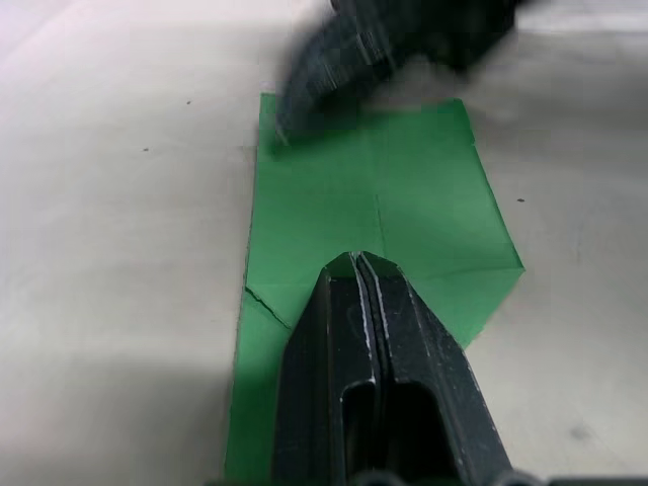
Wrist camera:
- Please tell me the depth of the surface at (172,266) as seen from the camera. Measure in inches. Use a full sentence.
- From where the picture was taken, the surface at (172,266) is about 4.1 inches away.
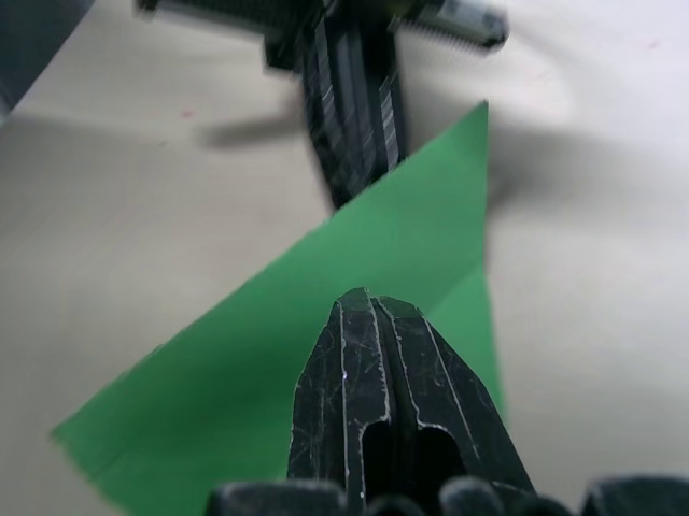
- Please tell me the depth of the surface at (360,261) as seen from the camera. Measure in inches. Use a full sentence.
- From where the picture was taken, the surface at (360,261) is about 4.5 inches away.
